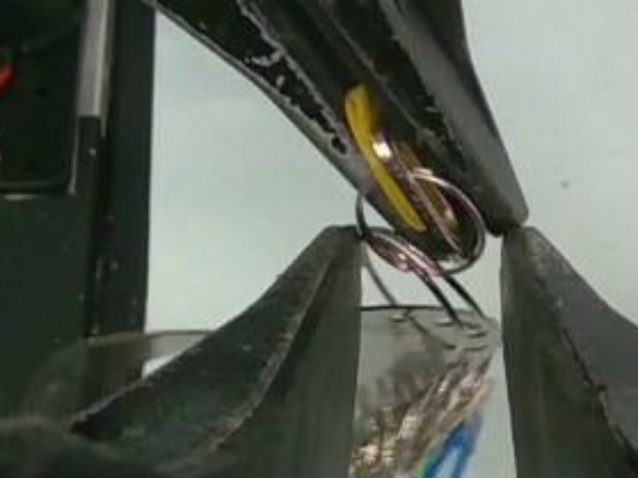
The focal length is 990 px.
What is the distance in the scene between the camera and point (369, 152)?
0.131 m

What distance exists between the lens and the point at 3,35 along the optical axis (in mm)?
458

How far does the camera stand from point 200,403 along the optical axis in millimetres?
83

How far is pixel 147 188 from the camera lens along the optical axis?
1.506 feet

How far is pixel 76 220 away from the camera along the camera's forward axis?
44.0cm

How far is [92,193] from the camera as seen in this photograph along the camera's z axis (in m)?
0.449

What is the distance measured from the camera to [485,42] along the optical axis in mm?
511

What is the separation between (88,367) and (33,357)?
0.021 m

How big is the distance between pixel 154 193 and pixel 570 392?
386 millimetres

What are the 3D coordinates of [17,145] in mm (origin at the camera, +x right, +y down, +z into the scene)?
(-132, -43, 451)

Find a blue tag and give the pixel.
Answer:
(444, 463)

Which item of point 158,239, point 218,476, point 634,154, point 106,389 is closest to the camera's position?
point 218,476

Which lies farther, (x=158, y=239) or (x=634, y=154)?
(x=634, y=154)

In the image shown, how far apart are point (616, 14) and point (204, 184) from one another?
0.248 metres

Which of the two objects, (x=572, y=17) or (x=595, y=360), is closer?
(x=595, y=360)

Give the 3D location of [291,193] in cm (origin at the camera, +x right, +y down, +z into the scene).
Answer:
(-1.2, -2.2, 45.9)

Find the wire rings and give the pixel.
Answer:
(431,225)

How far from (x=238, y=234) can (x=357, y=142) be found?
318 millimetres

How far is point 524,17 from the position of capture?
0.521 m
